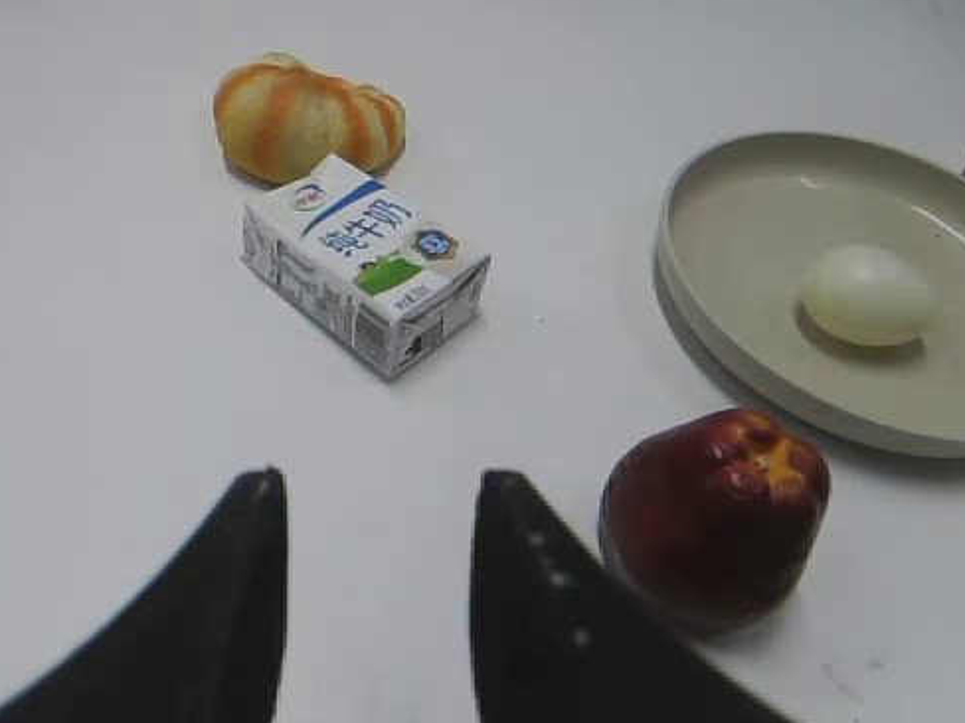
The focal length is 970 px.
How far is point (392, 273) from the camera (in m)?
0.41
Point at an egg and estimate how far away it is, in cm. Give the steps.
Pixel: (865, 295)
Edges: (855, 341), (885, 251)
Size in the image = sqrt((885 - 855)^2 + (341 - 251)^2) = 95 px
Physical size: about 4.2 cm
Distance = focal length * physical size / size in the image = 970 * 4.2 / 95 = 42.9 cm
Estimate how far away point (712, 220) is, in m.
0.50
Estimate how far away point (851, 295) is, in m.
0.43
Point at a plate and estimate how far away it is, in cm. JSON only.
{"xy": [756, 206], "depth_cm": 51.1}
